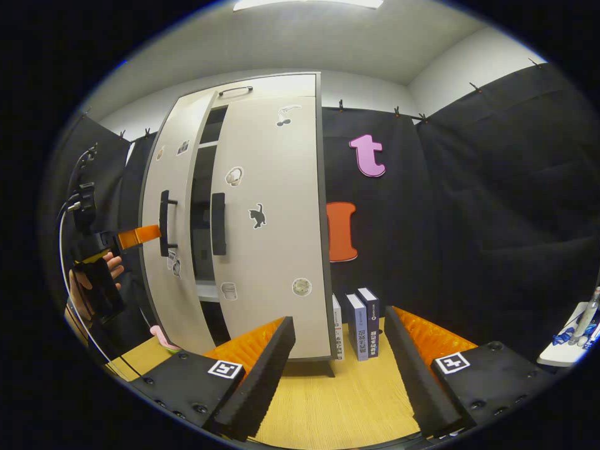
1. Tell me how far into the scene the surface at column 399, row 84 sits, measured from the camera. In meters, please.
It's 1.358 m away.
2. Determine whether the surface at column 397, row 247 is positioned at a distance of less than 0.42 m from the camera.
no
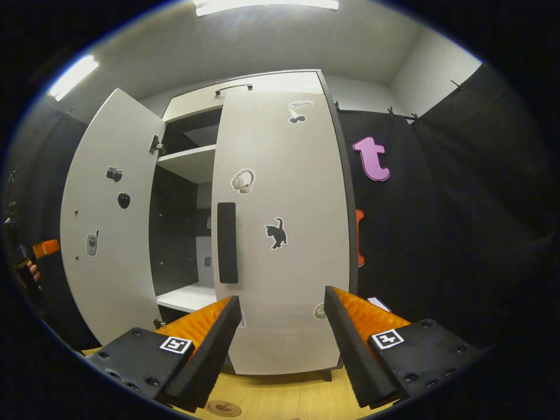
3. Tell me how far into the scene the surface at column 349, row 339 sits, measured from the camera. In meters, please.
It's 0.071 m away.
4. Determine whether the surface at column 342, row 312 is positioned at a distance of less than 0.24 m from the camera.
yes
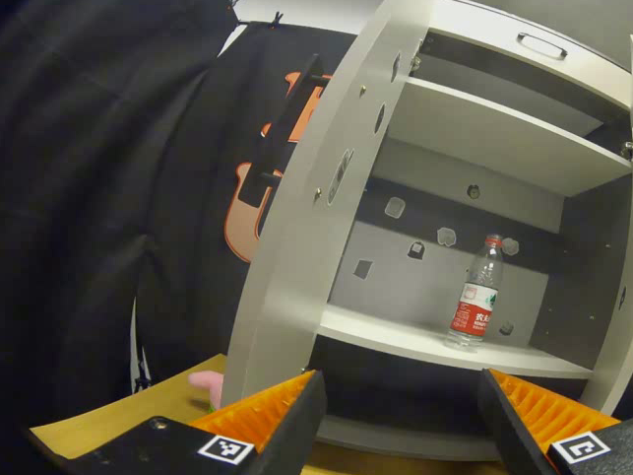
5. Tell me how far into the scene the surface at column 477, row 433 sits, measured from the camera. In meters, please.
It's 0.450 m away.
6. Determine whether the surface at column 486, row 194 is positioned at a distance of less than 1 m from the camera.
yes
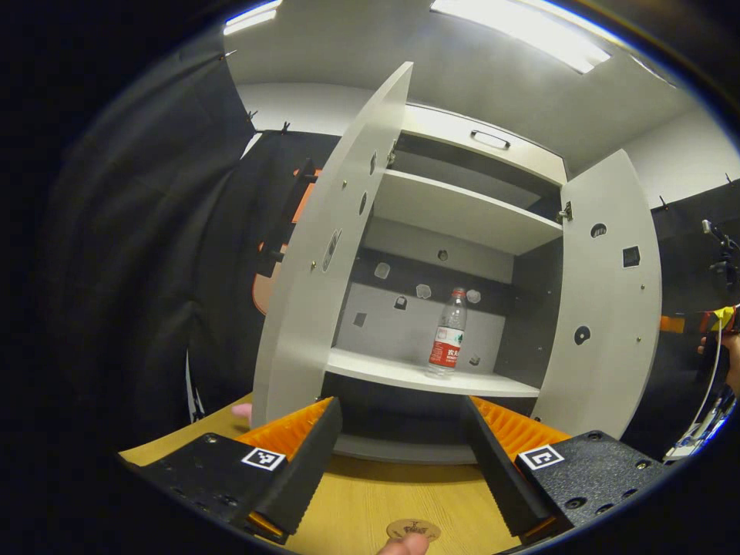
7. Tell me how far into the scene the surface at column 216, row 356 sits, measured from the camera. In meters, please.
It's 0.771 m away.
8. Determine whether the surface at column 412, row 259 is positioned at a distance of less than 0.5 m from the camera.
no
